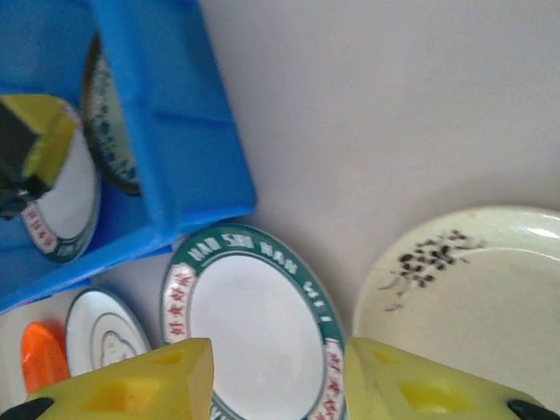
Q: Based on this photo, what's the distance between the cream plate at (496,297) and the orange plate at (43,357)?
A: 55.3 cm.
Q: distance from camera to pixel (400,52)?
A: 21.7 cm.
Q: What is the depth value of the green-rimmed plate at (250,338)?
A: 29.8 cm.
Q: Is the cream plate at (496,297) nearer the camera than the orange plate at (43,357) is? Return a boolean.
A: True
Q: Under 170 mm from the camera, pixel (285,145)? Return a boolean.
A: False
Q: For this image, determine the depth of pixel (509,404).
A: 6.2 cm.
